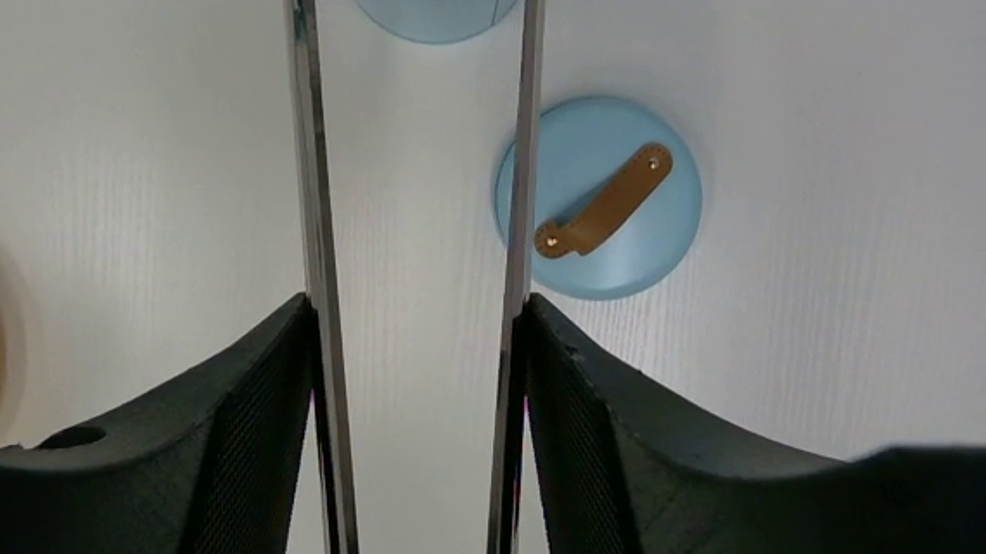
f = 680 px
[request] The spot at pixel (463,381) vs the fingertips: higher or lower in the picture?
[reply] lower
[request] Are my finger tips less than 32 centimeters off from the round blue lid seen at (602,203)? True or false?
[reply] true
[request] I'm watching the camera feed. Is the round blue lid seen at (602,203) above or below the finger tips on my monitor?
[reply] above
